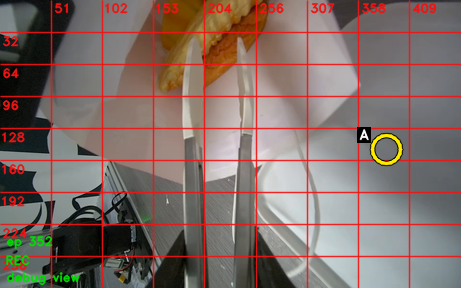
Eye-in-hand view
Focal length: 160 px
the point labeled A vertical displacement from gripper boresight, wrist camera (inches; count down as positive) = -1.0
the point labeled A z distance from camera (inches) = 5.3
